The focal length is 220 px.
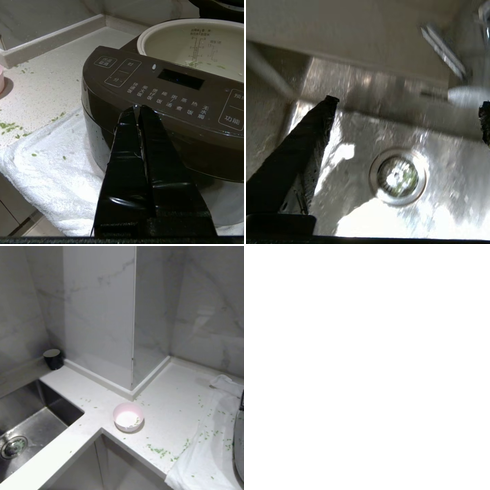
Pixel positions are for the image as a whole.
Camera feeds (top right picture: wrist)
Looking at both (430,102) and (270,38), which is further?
(430,102)

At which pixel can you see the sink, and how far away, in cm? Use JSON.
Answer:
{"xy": [455, 176], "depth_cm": 43.5}

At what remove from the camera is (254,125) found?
344 millimetres

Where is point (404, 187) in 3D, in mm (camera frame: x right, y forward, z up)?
(74, 431, -130)

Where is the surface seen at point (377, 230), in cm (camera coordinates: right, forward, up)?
(2.0, 41.9, -20.8)

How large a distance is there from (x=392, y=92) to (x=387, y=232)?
0.28 m

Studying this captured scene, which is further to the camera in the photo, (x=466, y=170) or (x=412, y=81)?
(x=466, y=170)

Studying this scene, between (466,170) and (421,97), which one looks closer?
(421,97)

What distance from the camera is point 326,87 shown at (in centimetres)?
34.8

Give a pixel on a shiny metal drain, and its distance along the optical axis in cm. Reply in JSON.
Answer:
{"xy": [399, 176], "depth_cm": 43.4}

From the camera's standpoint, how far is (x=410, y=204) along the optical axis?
1.400ft

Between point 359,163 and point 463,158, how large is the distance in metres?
0.21

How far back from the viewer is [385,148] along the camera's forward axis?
1.448 feet

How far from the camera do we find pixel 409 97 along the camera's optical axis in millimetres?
312

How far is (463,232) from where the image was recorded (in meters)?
0.42

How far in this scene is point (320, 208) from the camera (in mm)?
424

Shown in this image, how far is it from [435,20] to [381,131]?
242 mm

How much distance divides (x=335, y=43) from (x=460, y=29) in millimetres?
140

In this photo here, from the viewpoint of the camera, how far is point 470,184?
1.420 ft
